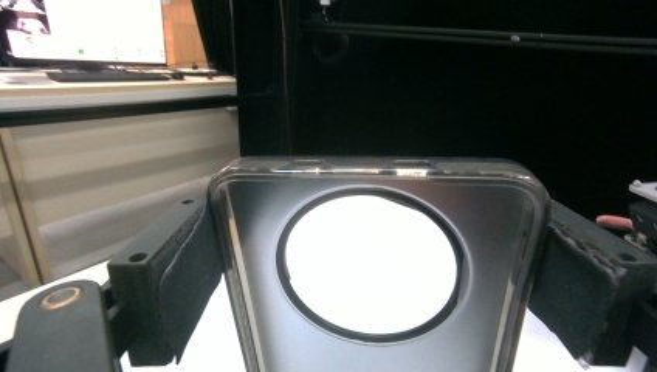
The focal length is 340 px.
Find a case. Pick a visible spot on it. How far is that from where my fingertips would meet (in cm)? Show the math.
Where the fingertips would meet: at (357, 208), depth ≈ 11.4 cm
Case: at (290, 228), depth ≈ 8.6 cm
Ahead = object depth − fingertip depth = 8.6 − 11.4 = -2.8 cm
Right of the fingertips ≈ -1.9 cm
Down from the fingertips ≈ 0.3 cm
Distance = √(ahead² + right² + down²) = √((-2.8)² + (-1.9)² + 0.3²) = 3.4 cm
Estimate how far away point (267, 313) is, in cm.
9.3
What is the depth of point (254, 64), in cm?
141.8
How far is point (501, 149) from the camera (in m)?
1.209
